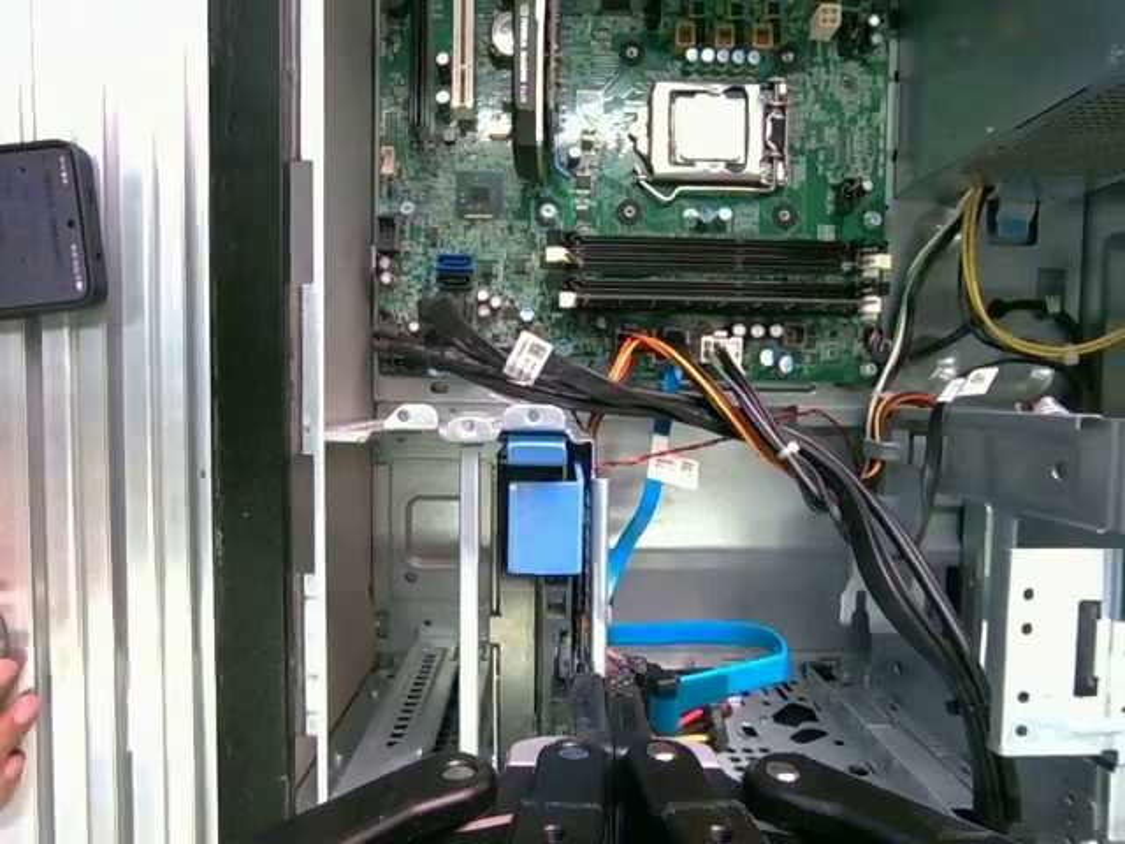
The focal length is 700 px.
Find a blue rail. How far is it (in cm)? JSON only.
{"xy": [542, 509], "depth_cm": 19.6}
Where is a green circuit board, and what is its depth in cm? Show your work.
Location: (670, 176)
Opposite edges: (379, 179), (883, 193)
Span in pixels = √((883 - 379)² + (193 - 179)²) = 504 px
True span ≈ 24.1 cm
Depth = focal length × true span / span in pixels = 700 × 24.1 / 504 = 33.5 cm
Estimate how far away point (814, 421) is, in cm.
34.7
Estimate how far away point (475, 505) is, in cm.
19.8
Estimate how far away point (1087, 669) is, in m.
0.198
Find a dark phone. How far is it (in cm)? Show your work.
Location: (50, 224)
Opposite edges: (53, 141), (53, 312)
Span in pixels = 312 - 141 = 171 px
True span ≈ 8.0 cm
Depth = focal length × true span / span in pixels = 700 × 8.0 / 171 = 32.7 cm
